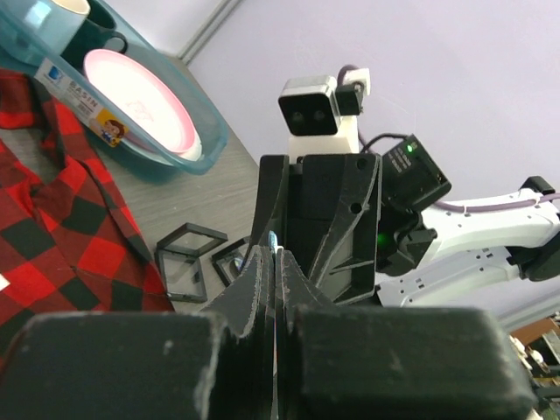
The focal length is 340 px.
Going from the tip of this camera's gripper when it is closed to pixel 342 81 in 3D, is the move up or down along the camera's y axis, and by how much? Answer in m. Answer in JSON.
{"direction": "up", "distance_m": 0.115}

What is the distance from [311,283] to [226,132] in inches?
22.93

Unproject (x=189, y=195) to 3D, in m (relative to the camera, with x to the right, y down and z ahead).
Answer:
(-0.156, -0.028, 0.588)

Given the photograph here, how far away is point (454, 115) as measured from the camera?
2.382 ft

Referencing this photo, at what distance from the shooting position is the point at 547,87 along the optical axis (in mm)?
656

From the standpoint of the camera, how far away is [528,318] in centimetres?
74.6

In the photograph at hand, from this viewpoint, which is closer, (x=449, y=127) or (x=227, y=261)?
(x=227, y=261)

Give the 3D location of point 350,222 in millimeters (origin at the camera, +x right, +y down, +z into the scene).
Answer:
(44, 7, 220)

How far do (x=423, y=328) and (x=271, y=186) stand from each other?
227 mm

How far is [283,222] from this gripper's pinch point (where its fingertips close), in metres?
0.107

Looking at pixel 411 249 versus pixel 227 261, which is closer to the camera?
pixel 411 249

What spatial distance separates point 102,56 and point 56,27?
0.078 metres

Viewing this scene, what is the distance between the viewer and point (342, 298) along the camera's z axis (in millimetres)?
226

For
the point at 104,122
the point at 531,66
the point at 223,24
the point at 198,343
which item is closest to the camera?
the point at 198,343

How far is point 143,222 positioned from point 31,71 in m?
0.258

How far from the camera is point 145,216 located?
48.2 centimetres

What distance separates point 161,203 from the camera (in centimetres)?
52.4

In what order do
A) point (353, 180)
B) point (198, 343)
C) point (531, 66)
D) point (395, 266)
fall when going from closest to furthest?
point (198, 343), point (353, 180), point (395, 266), point (531, 66)

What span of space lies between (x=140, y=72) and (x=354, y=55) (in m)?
0.471

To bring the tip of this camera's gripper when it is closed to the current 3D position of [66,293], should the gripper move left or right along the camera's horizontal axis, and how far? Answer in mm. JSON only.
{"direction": "left", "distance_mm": 208}

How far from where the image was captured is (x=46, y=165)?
0.405 meters

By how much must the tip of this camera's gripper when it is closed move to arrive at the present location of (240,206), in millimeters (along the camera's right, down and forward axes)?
(-79, -28, 545)

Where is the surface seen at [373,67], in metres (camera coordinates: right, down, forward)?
(0.209, -0.326, 0.774)

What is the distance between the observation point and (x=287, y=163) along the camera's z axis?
26.6 centimetres

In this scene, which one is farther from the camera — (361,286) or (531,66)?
(531,66)

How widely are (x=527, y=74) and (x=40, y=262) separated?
33.56 inches

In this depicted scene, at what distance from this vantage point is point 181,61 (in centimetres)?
93.8
